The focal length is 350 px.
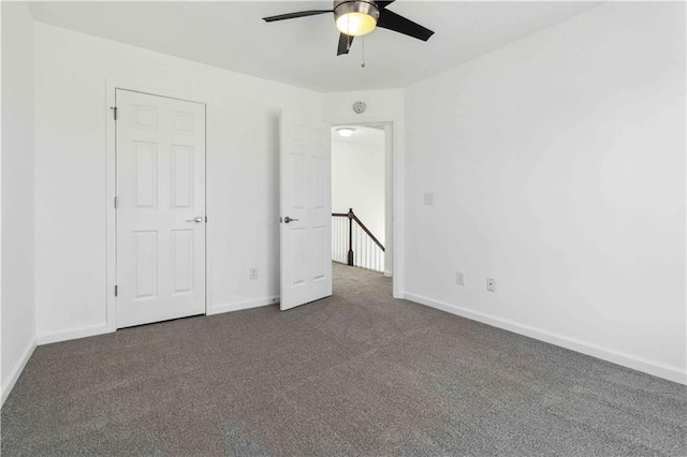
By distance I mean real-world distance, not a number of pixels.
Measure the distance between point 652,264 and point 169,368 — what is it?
10.3ft

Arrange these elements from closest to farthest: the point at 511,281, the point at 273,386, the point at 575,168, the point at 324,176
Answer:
the point at 273,386 → the point at 575,168 → the point at 511,281 → the point at 324,176

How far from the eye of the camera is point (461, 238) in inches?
134

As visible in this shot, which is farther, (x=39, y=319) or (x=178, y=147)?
(x=178, y=147)

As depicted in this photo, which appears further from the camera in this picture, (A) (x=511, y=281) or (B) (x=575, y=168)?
(A) (x=511, y=281)

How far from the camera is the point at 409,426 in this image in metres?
1.67

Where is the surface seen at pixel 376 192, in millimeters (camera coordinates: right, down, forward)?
(727, -799, 7828)

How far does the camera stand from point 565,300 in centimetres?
264

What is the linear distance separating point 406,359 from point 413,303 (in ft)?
4.88

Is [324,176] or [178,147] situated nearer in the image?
[178,147]

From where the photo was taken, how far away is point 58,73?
2693 millimetres

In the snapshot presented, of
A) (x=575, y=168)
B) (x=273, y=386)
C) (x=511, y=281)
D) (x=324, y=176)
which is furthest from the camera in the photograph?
(x=324, y=176)

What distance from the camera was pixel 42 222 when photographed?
104 inches

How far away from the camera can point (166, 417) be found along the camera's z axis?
1.73 meters

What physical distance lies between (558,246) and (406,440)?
192 centimetres

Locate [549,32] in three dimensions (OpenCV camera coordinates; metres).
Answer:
(1.55, -1.48, 2.66)

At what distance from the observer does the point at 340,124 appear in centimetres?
418

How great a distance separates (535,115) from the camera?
278 cm

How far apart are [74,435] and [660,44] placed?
3.81 m

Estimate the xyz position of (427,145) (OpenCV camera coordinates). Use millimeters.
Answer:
(885, -874, 3703)

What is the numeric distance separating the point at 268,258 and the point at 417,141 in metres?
2.04

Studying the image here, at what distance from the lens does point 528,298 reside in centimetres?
287

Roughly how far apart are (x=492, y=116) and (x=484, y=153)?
325mm
